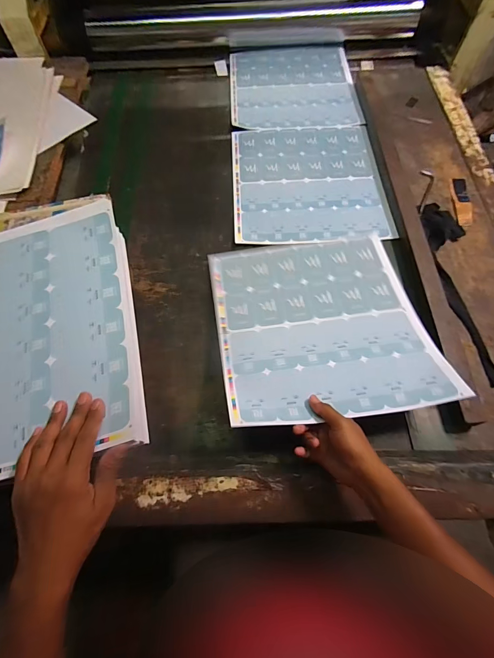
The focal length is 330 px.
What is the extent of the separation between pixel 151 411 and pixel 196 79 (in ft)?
3.340

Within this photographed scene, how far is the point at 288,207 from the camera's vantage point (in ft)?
2.641

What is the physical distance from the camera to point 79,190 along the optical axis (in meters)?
0.825

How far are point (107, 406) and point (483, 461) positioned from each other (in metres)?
0.582

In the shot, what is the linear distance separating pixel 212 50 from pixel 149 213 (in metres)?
0.700

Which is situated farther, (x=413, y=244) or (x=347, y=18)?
(x=347, y=18)

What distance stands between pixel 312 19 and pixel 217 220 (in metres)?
0.833

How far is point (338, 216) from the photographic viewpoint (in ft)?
2.587

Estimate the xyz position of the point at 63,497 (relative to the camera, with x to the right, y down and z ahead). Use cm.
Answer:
(-17.7, 16.3, 30.9)

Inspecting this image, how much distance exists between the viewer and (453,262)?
2.389ft

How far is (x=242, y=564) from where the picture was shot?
1.768 ft

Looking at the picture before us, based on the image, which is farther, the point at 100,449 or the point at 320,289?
the point at 320,289

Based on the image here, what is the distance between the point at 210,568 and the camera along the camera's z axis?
1.730ft

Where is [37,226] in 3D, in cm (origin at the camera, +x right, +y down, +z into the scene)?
(-32.3, -15.7, 50.6)

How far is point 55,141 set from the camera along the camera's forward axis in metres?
0.795

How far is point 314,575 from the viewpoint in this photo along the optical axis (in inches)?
20.66

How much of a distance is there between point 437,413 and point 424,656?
33.6 centimetres

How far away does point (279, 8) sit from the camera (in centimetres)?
106.9

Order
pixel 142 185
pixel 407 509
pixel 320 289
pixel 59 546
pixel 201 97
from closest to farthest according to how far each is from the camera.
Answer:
pixel 59 546 → pixel 407 509 → pixel 320 289 → pixel 142 185 → pixel 201 97

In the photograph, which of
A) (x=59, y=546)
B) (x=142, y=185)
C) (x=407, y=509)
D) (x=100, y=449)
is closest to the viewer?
(x=59, y=546)

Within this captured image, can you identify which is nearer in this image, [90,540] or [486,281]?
[90,540]

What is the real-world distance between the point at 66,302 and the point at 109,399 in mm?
157

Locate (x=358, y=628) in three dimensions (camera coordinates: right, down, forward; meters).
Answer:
(0.161, 0.436, 0.473)
